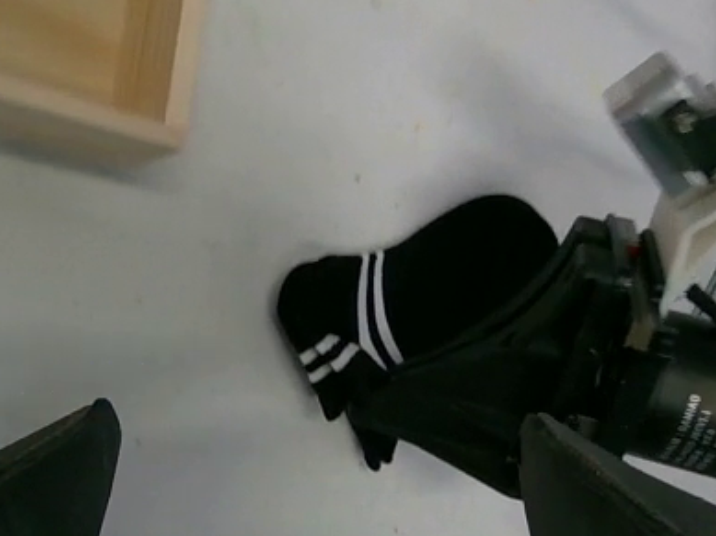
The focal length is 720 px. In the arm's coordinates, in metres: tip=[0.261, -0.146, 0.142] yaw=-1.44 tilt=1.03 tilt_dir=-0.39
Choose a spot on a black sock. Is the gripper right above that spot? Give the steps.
Black sock: pixel (358, 315)
Going straight down, the gripper lands at: (91, 376)
Gap right in the picture ~ 0.114 m
Gap up in the picture ~ 0.021 m
Picture right, in the arm's axes = (cos(yaw), sin(yaw)) = (cos(-1.44), sin(-1.44)) = (0.130, -0.991)
Picture up, in the arm's axes = (-sin(yaw), cos(yaw)) = (0.991, 0.130)
Move = gap right * picture right + gap up * picture up = 0.114 * (0.130, -0.991) + 0.021 * (0.991, 0.130) = (0.036, -0.110) m
Goal = tip + move = (0.261, -0.146) + (0.036, -0.110) = (0.297, -0.256) m
Length of the move = sqrt(0.036**2 + (-0.110)**2) = 0.116 m
Lined up (within 0.02 m)? 0.116 >= 0.02, so no
